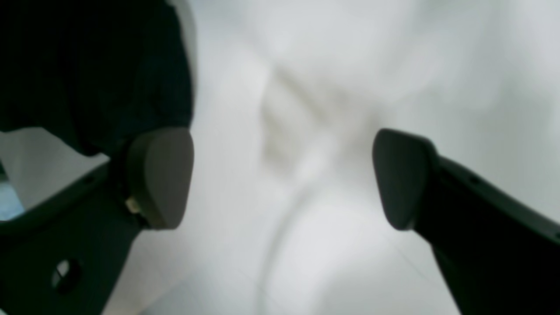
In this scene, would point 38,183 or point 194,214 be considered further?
point 38,183

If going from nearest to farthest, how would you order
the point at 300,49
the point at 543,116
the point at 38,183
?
the point at 543,116 < the point at 300,49 < the point at 38,183

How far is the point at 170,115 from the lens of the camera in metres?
0.21

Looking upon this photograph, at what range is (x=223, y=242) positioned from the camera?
189 millimetres

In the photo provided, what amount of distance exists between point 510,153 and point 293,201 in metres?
0.13

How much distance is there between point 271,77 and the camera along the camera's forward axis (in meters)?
0.18

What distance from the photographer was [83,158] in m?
0.25

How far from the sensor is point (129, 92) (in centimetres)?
23.0

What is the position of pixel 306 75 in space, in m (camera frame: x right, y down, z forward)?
(0.018, -0.059, 0.171)

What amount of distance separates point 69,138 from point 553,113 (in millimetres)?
395

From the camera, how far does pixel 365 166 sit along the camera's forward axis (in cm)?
15.4

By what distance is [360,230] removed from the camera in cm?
15.3

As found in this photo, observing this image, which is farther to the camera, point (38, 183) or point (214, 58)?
point (38, 183)

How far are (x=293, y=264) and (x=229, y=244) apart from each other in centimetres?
5.4

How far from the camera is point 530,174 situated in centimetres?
12.4

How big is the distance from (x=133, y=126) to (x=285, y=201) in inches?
6.49

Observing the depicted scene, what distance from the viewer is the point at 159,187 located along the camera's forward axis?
7.4cm

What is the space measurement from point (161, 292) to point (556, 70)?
0.31m

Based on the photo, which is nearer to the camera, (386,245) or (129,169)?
(129,169)

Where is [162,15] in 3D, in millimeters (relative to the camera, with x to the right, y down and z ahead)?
(-108, -130, 218)

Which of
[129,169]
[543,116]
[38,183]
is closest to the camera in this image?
[129,169]

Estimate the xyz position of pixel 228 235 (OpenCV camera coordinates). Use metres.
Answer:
(-0.041, 0.061, 0.188)

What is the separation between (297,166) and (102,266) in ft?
0.41
